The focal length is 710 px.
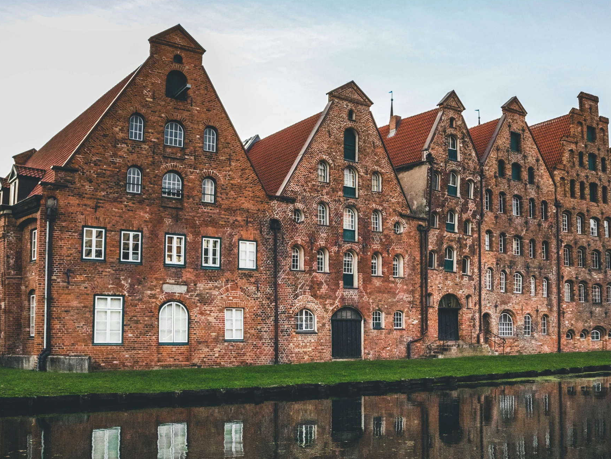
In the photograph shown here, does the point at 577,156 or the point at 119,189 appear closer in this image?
the point at 119,189

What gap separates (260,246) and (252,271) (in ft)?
4.27

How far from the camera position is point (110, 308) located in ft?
93.9

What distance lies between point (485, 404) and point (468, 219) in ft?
80.0

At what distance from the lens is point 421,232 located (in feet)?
132

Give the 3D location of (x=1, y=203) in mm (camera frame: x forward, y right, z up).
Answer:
(31775, -13335, 1135)

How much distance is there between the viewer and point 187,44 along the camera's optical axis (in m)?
32.2

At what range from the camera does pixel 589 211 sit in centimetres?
5142

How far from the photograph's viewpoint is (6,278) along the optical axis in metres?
30.0

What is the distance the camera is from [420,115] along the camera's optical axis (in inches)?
1787

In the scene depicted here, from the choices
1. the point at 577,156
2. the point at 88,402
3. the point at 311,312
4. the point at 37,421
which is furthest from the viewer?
the point at 577,156

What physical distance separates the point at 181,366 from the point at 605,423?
18.6 metres

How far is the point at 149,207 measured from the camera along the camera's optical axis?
30165mm

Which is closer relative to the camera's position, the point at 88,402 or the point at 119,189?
the point at 88,402

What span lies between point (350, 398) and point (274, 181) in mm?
17318

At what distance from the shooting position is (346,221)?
3708cm

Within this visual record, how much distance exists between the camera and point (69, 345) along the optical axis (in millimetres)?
27381

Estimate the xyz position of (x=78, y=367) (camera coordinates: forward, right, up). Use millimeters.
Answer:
(26599, -8415, -5104)

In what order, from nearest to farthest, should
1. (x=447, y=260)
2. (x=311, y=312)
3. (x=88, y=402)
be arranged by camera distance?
(x=88, y=402)
(x=311, y=312)
(x=447, y=260)

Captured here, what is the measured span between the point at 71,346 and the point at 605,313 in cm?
3968

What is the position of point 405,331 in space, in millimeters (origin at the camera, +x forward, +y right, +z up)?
(38596, 5495, -5588)

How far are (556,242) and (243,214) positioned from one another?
1015 inches

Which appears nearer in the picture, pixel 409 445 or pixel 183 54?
pixel 409 445
